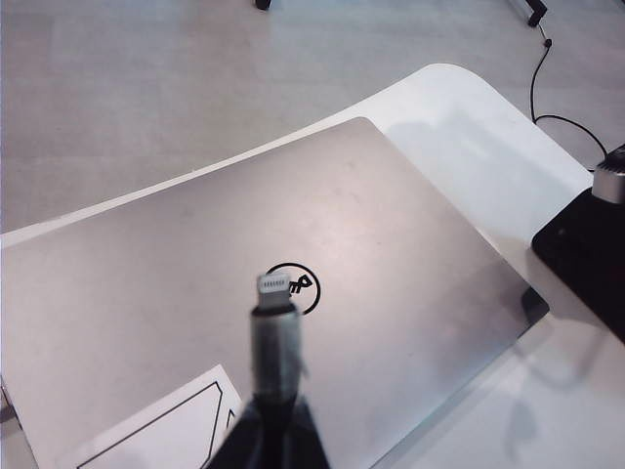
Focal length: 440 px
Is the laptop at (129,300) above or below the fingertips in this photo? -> The laptop at (129,300) appears above the fingertips in the photo.
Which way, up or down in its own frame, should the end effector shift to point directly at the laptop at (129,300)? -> Move down.
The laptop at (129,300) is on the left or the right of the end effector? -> My answer: left.
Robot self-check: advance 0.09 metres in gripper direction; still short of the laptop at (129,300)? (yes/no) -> Yes
